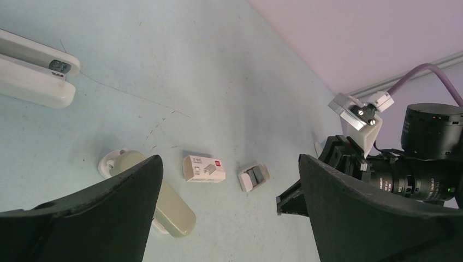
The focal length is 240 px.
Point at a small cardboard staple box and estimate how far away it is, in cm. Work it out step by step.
Position in the image: (203, 168)
Endpoints: (203, 182), (204, 157)
Apparent size = sqrt((204 - 203)**2 + (182 - 157)**2) = 25 px
Physical size ~ 3.2 cm
Distance = focal length * physical size / apparent size = 240 * 3.2 / 25 = 30.7 cm
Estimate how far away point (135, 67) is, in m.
0.289
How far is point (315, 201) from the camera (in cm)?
12.0
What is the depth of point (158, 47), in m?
0.327
